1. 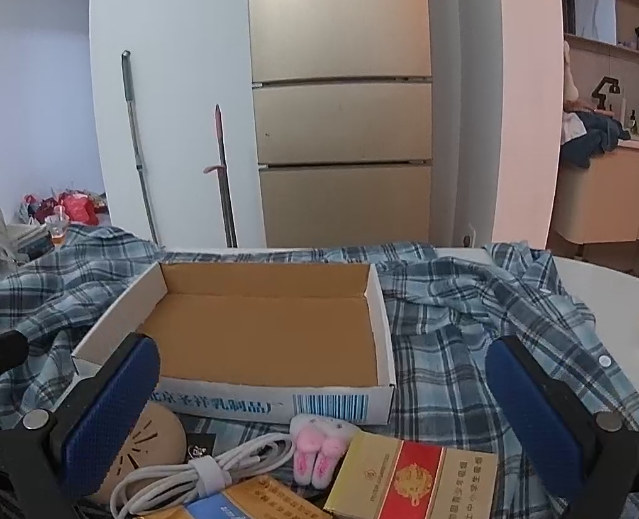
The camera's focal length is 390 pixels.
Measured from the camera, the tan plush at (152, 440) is 19.4cm away.
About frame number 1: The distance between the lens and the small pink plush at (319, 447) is 21.5cm.
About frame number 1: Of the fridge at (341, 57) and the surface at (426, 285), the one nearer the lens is the surface at (426, 285).
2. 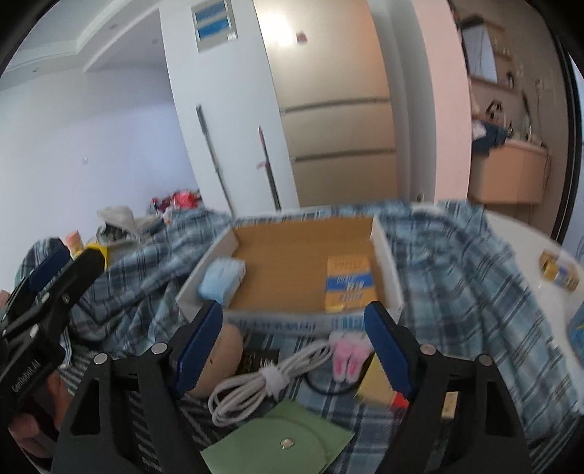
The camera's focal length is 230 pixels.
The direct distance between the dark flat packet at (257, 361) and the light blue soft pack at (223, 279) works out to 12.1cm.
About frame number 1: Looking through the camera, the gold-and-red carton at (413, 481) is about 18.5cm away.
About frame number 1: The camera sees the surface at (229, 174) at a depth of 165.9cm.
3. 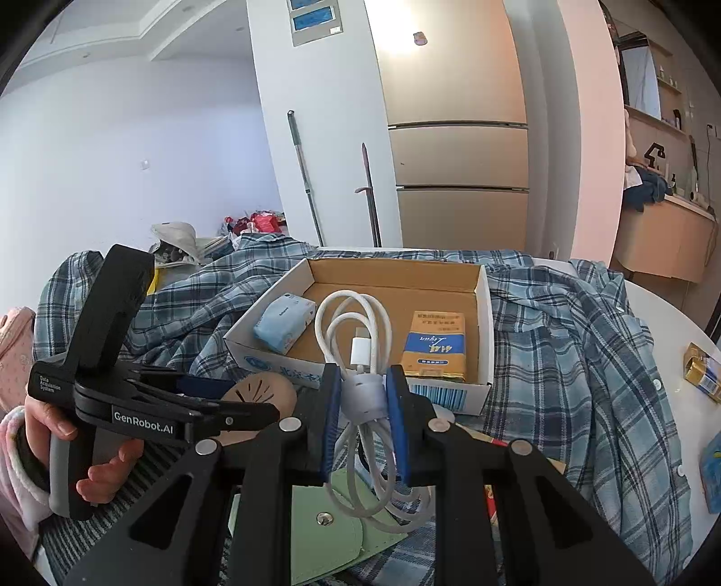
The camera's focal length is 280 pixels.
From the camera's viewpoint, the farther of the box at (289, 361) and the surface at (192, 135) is the surface at (192, 135).
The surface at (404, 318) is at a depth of 30.6cm.
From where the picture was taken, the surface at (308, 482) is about 6.3cm away.
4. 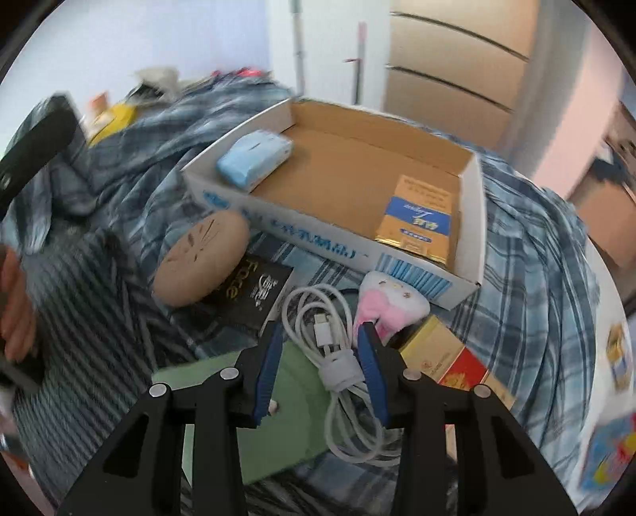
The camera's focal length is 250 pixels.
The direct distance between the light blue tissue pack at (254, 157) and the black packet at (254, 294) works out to 12.9cm.
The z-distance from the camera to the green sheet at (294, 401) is 11.7cm.
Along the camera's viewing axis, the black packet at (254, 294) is 14.1cm out.
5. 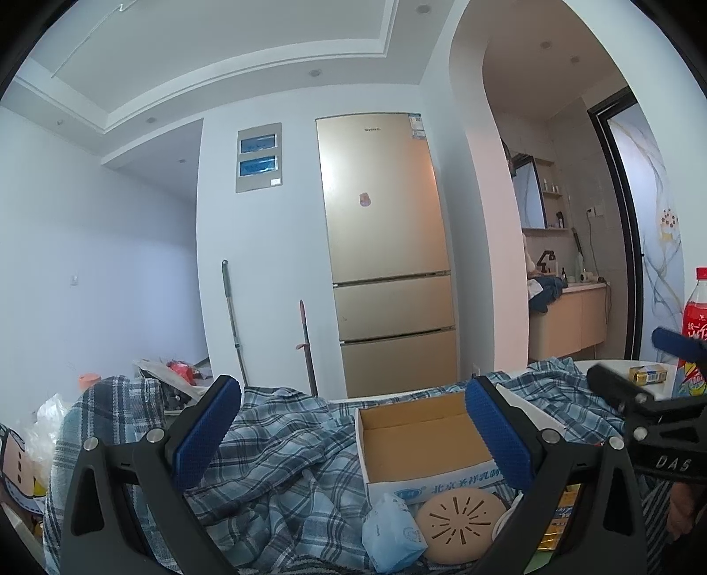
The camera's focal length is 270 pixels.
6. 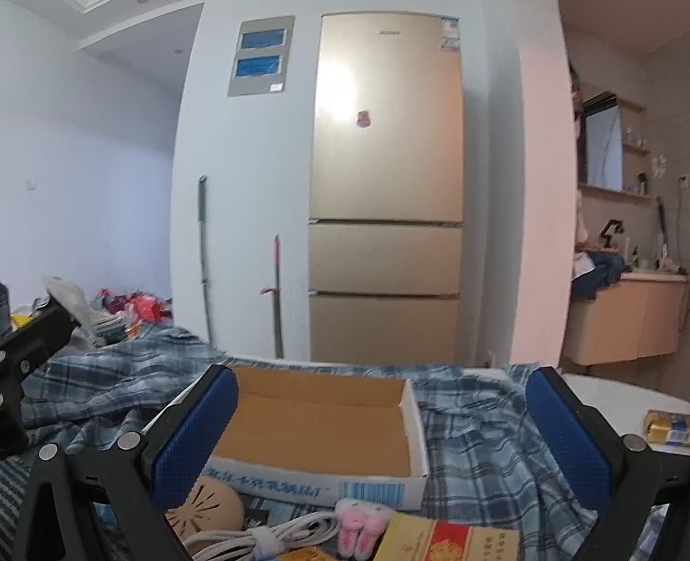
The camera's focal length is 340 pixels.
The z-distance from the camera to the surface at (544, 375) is 8.9cm.
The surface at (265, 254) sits 170.4cm from the camera.
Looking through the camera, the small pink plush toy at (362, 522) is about 19.0cm away.
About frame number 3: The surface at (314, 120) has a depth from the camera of 139.7cm.
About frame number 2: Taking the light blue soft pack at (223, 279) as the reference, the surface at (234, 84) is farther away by 99.0cm.
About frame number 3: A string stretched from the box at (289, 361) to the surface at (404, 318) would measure 14.2cm.
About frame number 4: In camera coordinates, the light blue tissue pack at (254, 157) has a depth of 19.9cm.
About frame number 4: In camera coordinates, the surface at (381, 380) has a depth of 7.5cm.
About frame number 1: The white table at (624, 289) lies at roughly 37.5cm from the camera.
